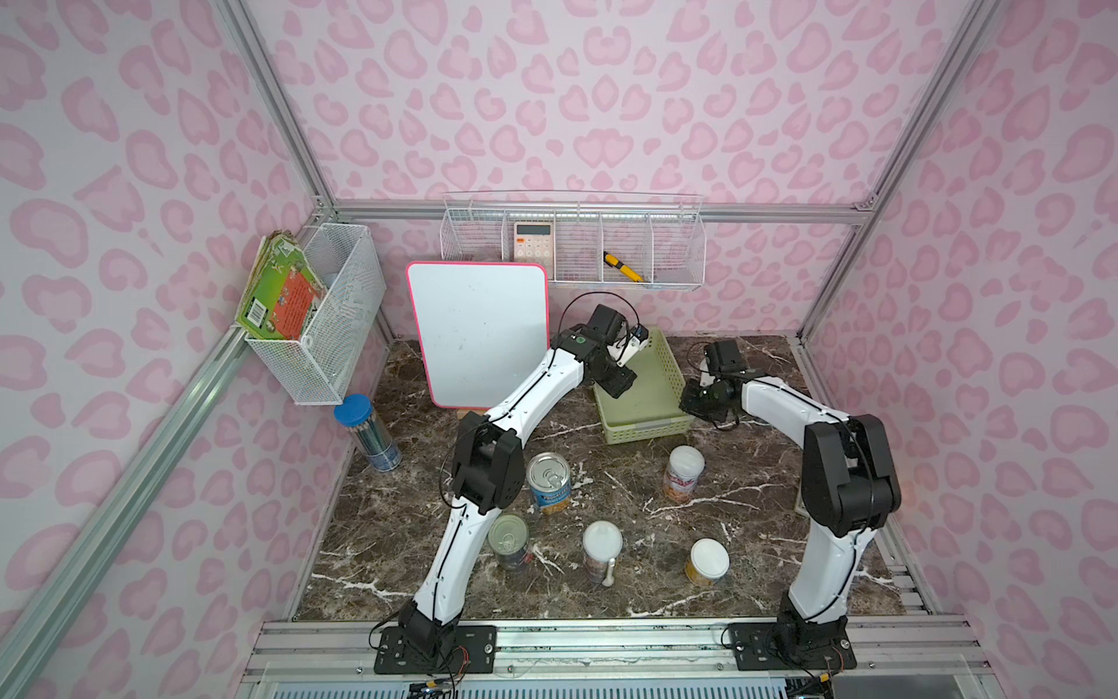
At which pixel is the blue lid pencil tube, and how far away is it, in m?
(356, 412), 0.830 m
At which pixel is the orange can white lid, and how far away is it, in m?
(707, 562), 0.777 m
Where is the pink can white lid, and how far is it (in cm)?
(686, 462), 84.9 cm
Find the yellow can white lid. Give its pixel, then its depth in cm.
(602, 540), 73.8 cm
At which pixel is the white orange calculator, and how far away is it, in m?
(533, 239), 0.965 m
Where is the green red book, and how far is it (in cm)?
(283, 287), 74.3 cm
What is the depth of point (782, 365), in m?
1.165
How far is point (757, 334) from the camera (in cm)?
125.7
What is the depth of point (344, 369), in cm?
86.1
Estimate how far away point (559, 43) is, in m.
0.762
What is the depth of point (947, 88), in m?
0.770
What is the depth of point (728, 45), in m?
0.767
